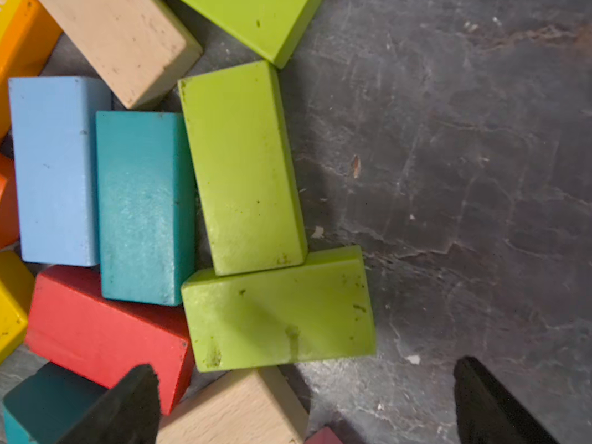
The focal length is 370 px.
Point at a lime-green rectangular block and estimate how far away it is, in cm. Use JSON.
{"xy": [277, 308], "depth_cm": 12.0}
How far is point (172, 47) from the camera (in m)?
0.116
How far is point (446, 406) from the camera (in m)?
0.130
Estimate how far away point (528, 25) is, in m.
0.113
